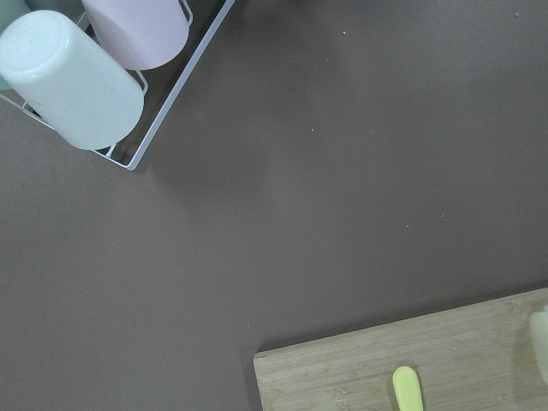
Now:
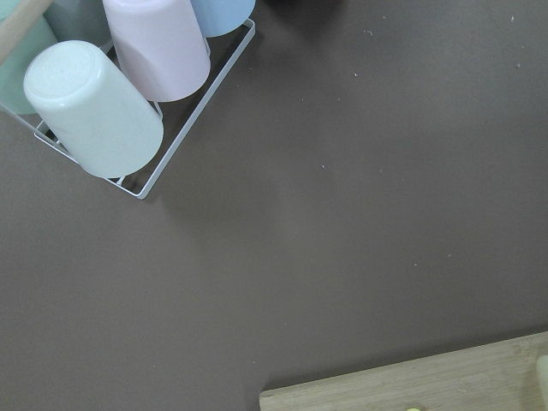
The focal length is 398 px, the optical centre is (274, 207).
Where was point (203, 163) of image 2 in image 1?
[191, 132]
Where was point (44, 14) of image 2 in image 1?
out of view
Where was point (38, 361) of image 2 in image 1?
[42, 330]
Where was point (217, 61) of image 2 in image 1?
[201, 24]
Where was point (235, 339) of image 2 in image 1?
[229, 304]
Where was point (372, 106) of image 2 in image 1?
[361, 65]
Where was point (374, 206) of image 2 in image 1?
[365, 169]
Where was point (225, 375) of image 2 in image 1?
[221, 339]
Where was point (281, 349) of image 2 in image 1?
[274, 313]
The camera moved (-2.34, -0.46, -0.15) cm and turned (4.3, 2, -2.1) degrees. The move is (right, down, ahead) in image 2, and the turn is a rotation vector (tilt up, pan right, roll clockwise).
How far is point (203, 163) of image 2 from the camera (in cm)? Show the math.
Match in image 1: (191, 132)
Lens distortion: small
With the camera's turn undone = (191, 132) rotated by (-4.3, -2, 2.1) degrees = (180, 159)
Parallax in x = 180 − 203 = -23 px
Pixels from centre = 180 − 274 = -94 px
Depth = (focal length × move right − pixels from centre × move ahead) / parallax = (398 × (-2.34) − (-94) × (-0.15)) / (-23) = (-931.32 − 14.1) / (-23) = -945.42 / (-23) = 41.1 cm
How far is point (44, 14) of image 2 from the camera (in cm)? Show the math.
Match in image 1: out of view, so can't triangulate
Depth ≈ 30.0 cm
